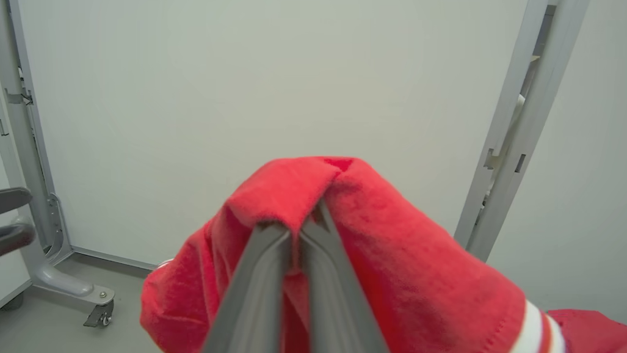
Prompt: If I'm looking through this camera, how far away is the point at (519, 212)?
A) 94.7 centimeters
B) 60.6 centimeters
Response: B)

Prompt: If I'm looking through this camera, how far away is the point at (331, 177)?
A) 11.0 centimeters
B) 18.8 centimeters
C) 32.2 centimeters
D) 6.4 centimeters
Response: A)

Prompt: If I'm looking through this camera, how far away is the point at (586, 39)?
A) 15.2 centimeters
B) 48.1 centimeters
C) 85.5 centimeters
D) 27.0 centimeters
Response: B)

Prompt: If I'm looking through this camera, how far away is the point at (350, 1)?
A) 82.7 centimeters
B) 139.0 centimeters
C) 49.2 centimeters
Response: C)

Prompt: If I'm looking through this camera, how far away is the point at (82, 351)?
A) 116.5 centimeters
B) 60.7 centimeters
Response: B)

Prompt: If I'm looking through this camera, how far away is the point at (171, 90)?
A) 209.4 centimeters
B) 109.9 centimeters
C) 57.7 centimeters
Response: C)

